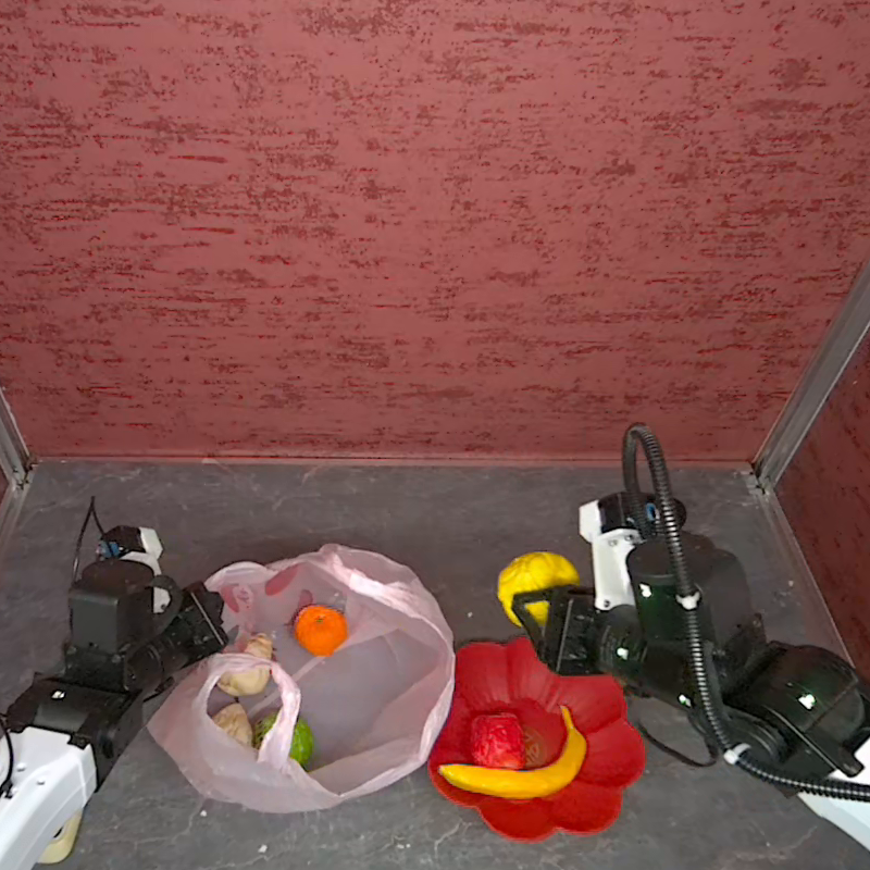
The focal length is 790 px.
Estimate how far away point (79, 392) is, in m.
1.172
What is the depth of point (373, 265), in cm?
100.1
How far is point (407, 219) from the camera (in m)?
0.951
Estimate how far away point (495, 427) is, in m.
1.221
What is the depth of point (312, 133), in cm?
87.1
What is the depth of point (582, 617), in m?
0.615
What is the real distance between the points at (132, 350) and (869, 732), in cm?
97.3
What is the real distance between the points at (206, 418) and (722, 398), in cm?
78.1
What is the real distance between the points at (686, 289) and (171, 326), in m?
0.689
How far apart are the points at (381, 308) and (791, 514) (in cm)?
73.4
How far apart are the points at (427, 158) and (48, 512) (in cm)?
73.0
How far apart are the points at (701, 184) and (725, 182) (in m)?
0.027
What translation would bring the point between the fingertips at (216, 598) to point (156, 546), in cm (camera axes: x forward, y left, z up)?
-7.3, 4.6, 5.6
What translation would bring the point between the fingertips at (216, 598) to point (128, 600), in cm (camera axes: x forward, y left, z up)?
-21.5, 3.1, 1.5
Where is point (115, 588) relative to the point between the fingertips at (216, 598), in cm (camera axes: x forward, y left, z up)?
-22.3, 3.9, 2.5
